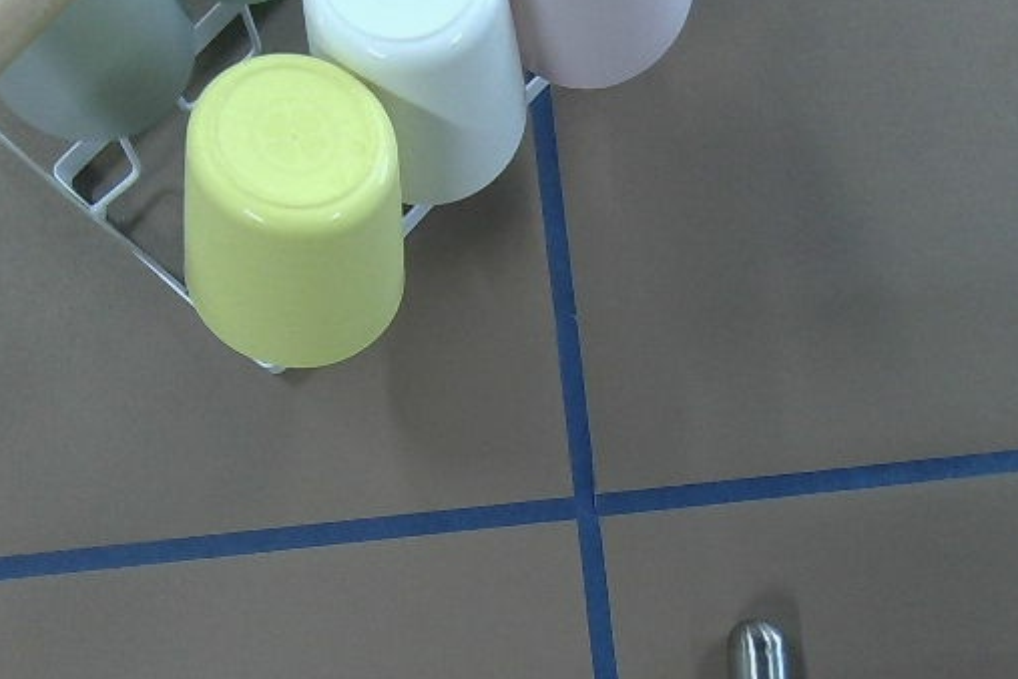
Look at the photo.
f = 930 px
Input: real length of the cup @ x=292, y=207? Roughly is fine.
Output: I'd say 97 mm.
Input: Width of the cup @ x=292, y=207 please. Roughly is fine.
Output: Best guess: 61 mm.
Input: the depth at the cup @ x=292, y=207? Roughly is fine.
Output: Roughly 253 mm.
